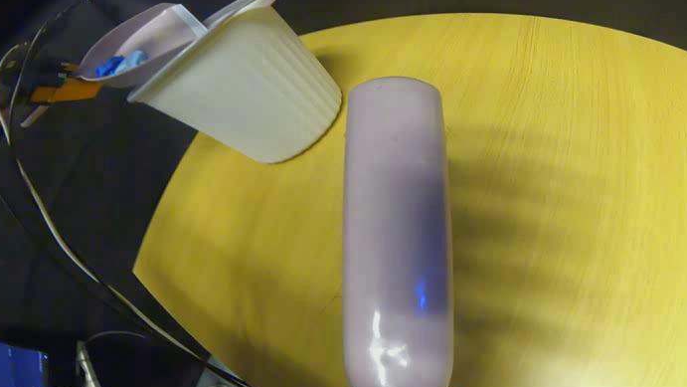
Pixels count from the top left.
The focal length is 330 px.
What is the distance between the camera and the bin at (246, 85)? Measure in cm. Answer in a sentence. The estimated depth of the bin at (246, 85) from the camera is 27.0 cm.
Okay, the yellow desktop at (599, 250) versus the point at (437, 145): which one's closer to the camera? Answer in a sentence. Depth-wise, of the yellow desktop at (599, 250) and the point at (437, 145), the nearer is the point at (437, 145).
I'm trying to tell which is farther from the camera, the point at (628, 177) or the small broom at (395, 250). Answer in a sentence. Between the small broom at (395, 250) and the point at (628, 177), the one that lies farther from the camera is the point at (628, 177).
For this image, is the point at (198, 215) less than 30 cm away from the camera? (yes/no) No.
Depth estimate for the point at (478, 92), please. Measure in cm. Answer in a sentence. The distance between the lens and the point at (478, 92) is 30.7 cm.
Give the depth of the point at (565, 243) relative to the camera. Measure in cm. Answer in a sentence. The distance between the lens and the point at (565, 243) is 20.5 cm.
